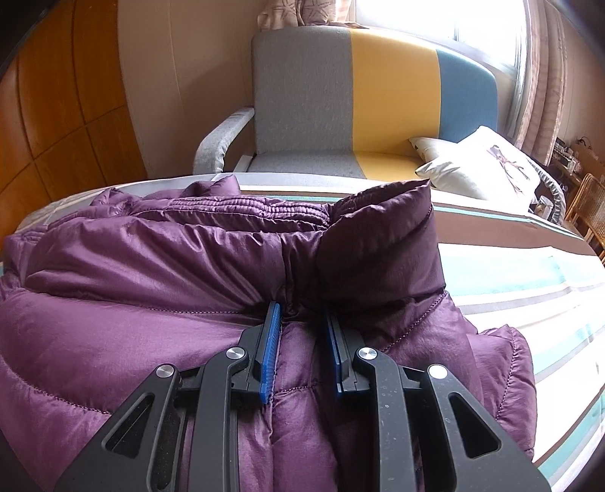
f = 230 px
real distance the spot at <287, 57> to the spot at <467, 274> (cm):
86.6
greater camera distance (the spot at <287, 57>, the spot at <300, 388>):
spot at <287, 57>
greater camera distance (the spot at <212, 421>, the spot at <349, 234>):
spot at <349, 234>
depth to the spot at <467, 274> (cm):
16.6
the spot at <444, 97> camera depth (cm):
64.6
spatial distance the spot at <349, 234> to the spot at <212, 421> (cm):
9.2
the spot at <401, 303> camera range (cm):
10.4
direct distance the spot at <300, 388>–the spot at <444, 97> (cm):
104.8
